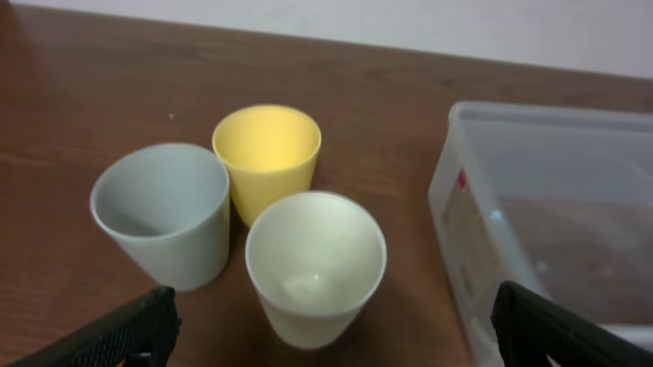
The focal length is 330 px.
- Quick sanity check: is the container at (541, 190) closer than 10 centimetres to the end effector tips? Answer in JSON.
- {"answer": false}
